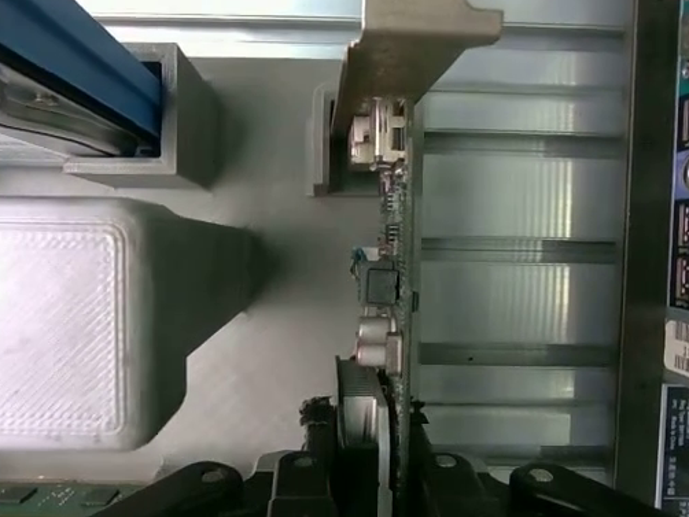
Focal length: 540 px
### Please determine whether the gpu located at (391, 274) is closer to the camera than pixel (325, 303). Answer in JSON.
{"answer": true}

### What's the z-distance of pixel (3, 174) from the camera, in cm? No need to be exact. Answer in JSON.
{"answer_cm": 19}

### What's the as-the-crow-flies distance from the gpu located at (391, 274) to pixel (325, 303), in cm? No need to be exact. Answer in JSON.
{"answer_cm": 7}

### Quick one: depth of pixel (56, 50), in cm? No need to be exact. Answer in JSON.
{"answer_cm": 10}

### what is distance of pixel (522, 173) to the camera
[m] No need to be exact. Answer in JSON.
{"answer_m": 0.20}

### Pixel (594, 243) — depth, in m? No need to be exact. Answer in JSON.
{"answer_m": 0.20}

